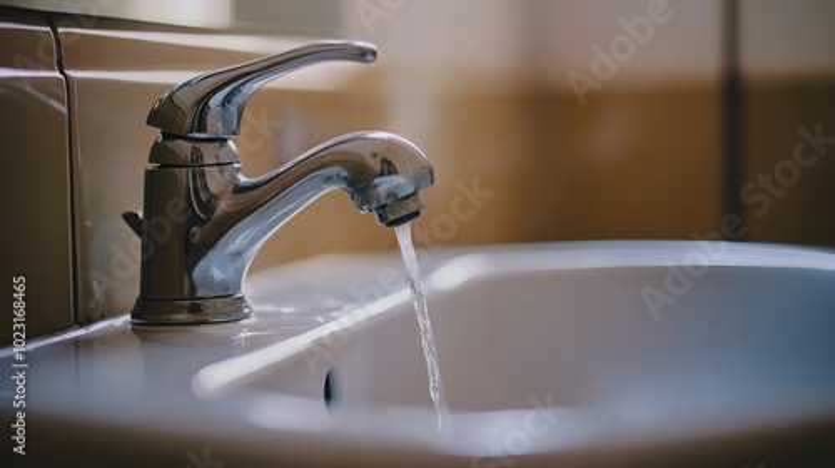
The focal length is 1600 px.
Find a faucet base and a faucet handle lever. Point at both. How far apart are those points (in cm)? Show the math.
Faucet base: at (191, 311), depth ~ 69.7 cm
Faucet handle lever: at (237, 87), depth ~ 67.6 cm
Offset across the image ~ 9.8 cm
Depth offset = 69.7 - 67.6 = 2.1 cm
Straight-line distance = sqrt(offset across the image**2 + depth offset**2) = sqrt(9.8**2 + 2.1**2) = 10.0 cm
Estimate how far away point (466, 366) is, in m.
0.879
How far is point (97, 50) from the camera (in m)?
0.738
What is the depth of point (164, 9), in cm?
80.2
